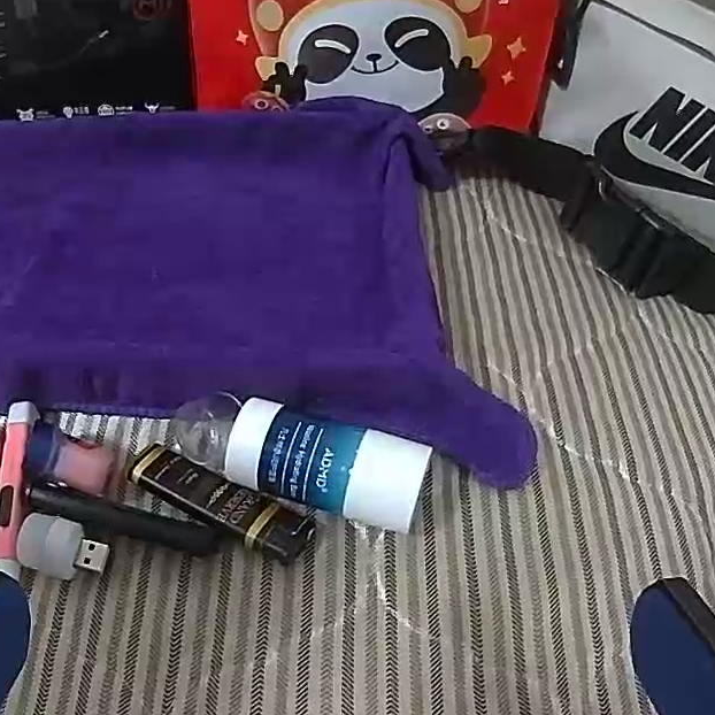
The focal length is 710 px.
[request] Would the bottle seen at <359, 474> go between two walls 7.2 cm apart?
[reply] yes
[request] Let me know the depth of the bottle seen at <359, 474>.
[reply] approx. 25.6 cm
